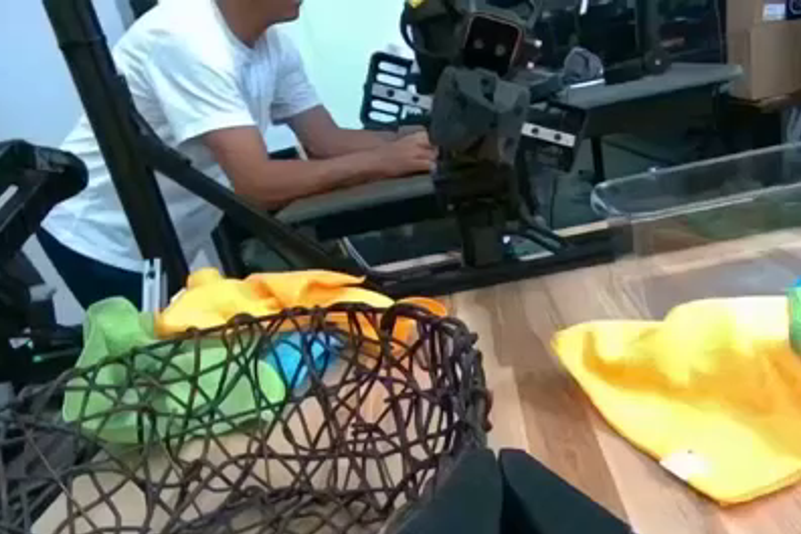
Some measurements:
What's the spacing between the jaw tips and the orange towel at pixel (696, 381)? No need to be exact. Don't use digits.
Three hundred fifty-six millimetres

